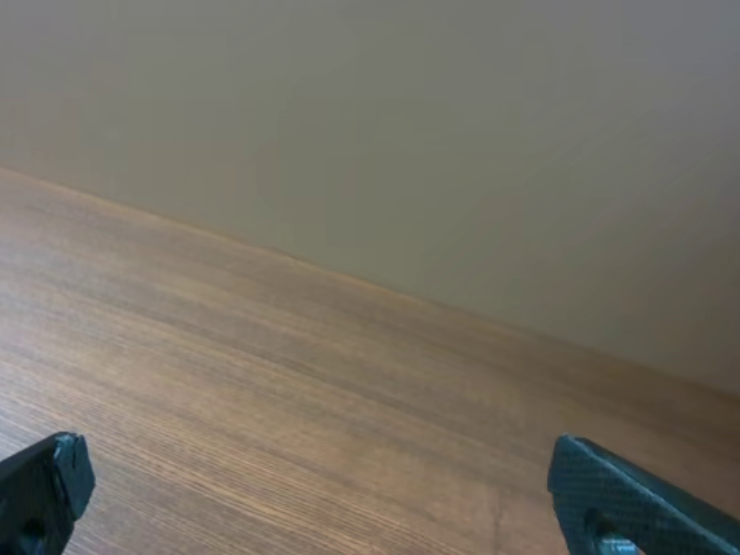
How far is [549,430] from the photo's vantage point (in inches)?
17.78

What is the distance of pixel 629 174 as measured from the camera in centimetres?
53.6

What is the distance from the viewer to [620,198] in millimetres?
546

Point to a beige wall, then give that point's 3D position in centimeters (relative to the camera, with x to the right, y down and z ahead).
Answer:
[450,139], at (8.6, -15.0, 55.3)

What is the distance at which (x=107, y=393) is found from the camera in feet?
1.133

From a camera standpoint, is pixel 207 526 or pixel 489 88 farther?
pixel 489 88

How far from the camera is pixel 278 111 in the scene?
0.574m

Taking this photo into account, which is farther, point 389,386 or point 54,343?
point 389,386

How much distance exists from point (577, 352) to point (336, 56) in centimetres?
43.1

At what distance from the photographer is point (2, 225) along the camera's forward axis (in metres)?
0.524

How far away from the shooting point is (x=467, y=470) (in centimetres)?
38.0

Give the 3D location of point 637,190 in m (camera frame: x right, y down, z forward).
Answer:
(0.273, -0.090, 0.540)

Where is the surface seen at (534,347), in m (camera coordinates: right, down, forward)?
(0.184, 0.079, 0.586)

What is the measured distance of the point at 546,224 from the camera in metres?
0.571

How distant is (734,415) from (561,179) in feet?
1.013

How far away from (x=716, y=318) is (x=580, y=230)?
6.89 inches

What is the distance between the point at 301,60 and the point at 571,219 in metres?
0.343

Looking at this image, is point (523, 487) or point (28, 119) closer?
point (523, 487)
